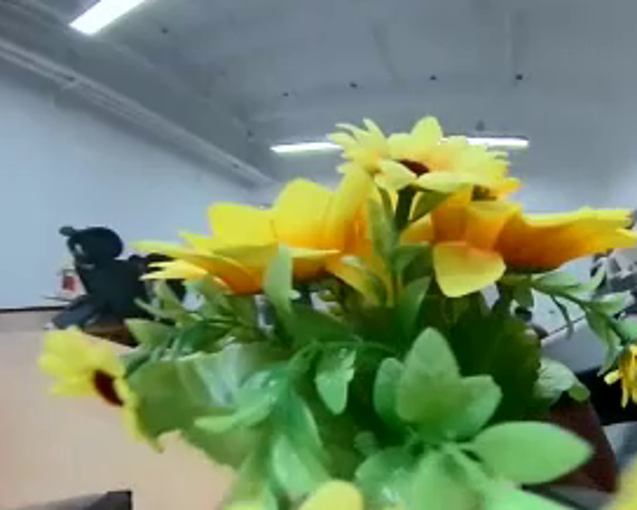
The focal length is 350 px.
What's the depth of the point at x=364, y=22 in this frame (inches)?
130.1 inches

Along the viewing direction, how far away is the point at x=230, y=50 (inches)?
153.6 inches

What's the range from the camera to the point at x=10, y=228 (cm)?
277.4 centimetres

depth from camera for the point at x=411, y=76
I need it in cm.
406.0 centimetres

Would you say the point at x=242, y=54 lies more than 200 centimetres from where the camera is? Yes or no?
yes

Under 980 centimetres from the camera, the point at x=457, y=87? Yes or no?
yes

